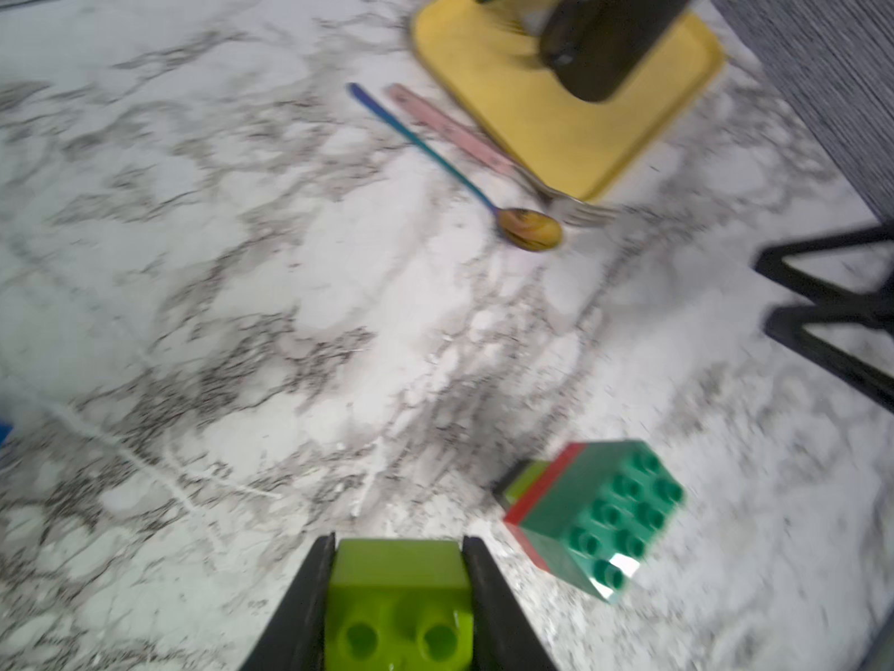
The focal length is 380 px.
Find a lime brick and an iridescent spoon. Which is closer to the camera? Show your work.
Lime brick: at (400, 606), depth ≈ 6.9 cm
Iridescent spoon: at (531, 229), depth ≈ 28.5 cm
Depths: 6.9 < 28.5
Closer to the camera: lime brick
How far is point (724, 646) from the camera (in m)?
0.26
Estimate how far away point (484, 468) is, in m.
0.25
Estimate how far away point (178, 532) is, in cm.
20.6
